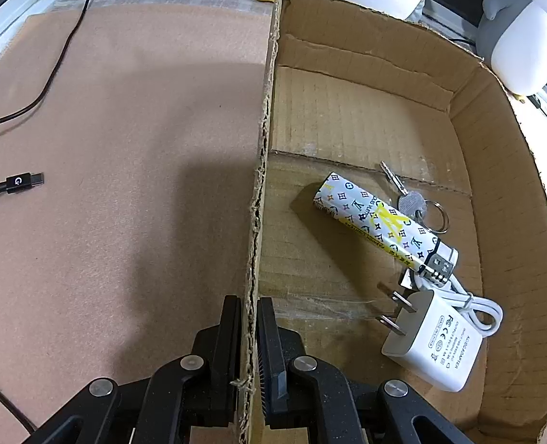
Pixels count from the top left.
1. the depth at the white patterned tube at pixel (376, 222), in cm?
14.1 cm
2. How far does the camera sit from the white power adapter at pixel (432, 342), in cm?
11.3 cm
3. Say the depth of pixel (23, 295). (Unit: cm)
11.3 cm
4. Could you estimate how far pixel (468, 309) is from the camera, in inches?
5.1 in
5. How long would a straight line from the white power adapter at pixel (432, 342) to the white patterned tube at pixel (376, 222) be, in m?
0.064 m
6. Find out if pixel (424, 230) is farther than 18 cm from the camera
No
